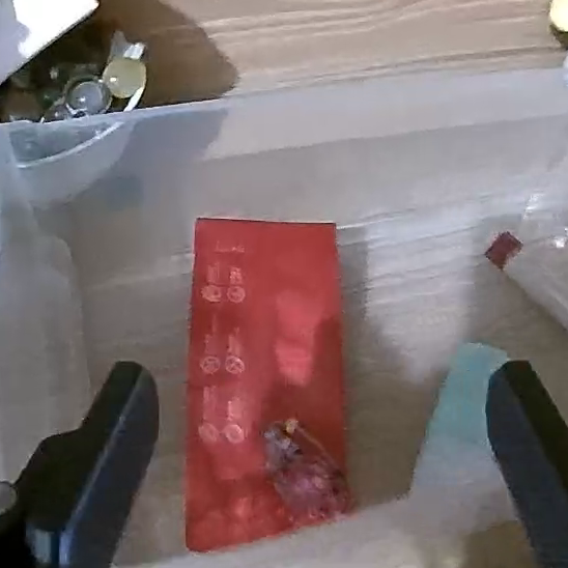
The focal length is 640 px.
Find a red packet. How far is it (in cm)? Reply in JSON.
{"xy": [268, 372], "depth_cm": 21.3}
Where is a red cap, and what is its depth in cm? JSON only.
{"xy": [503, 249], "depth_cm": 28.4}
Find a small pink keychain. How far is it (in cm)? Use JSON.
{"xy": [310, 471], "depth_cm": 19.5}
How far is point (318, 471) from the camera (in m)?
0.196
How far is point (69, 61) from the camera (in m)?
0.263
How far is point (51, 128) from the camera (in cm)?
21.0
